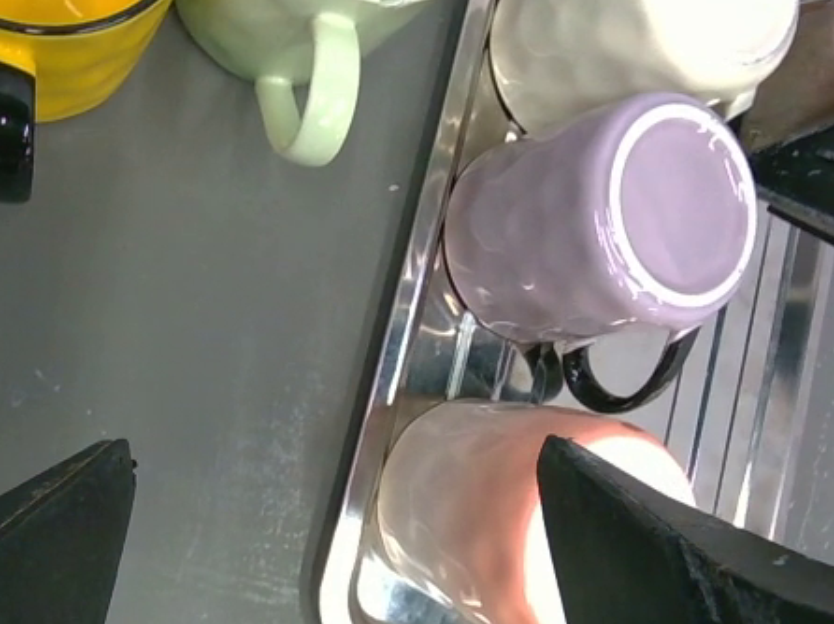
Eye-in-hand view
Q: How far off is the silver tray near (732, 417) from the hand's fingertips? Answer in cm. Tell me briefly.
A: Something like 31.7 centimeters.
Q: Robot, how far are your fingertips from the yellow mug near (8, 30)? Answer in cm. Tell me briefly.
A: approx 12.4 centimeters
